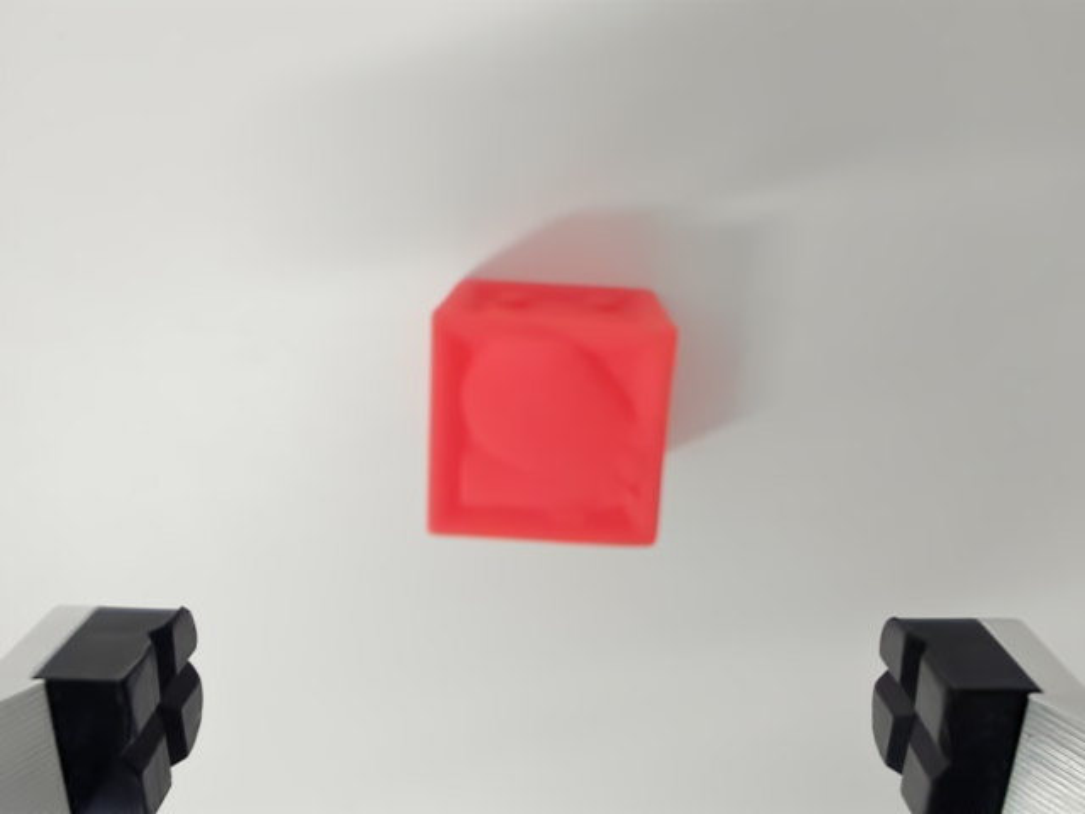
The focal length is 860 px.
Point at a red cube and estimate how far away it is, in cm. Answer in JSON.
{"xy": [551, 373], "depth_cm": 19.1}
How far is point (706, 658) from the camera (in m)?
0.269
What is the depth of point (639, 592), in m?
0.262
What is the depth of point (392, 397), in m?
0.245
